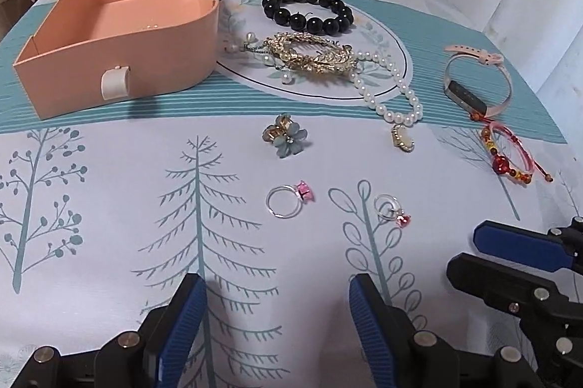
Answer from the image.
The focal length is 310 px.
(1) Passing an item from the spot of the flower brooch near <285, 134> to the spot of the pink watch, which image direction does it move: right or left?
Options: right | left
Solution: right
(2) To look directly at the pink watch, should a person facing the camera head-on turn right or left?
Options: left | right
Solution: left
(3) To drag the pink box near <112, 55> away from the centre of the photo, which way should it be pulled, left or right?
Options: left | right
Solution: left
